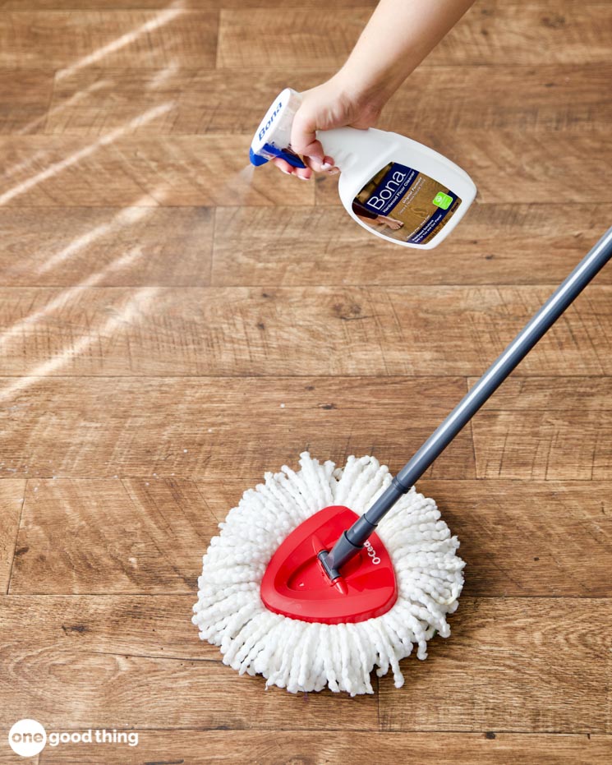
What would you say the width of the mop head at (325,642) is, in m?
about 0.34 m

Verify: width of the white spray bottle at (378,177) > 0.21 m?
nope

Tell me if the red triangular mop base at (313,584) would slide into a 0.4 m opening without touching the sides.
yep

